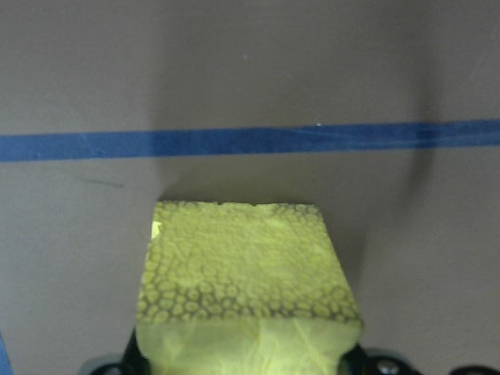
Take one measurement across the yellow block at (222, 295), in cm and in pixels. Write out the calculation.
Physical size ≈ 5.9 cm
Edge pixels: (138, 295), (352, 295)
Apparent size = 352 - 138 = 214 px
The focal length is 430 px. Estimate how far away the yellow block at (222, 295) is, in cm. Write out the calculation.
Depth = focal length * physical size / apparent size = 430 * 5.9 / 214 = 11.9 cm
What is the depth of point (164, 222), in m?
0.14
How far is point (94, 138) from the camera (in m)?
0.15
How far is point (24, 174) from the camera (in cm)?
15.5
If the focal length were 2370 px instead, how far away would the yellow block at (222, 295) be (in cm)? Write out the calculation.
Depth = focal length * physical size / apparent size = 2370 * 5.9 / 214 = 65.3 cm
